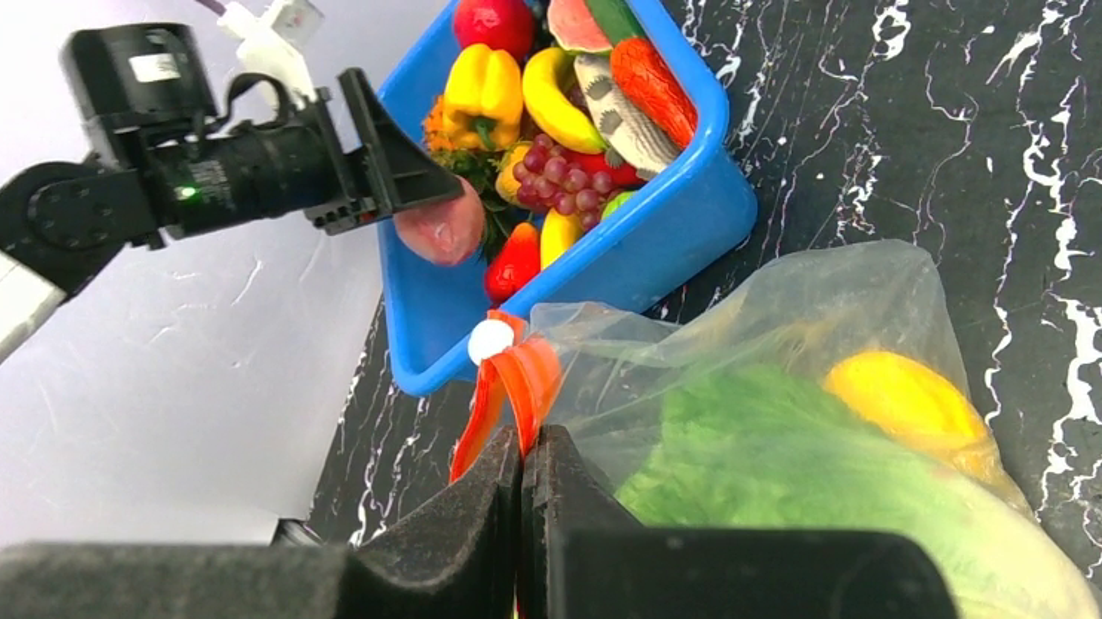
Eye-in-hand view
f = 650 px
Query: How wide is the yellow pepper seen at (484, 77) from the gripper's point of view? Tell me briefly.
Result: Something like 6.8 centimeters.
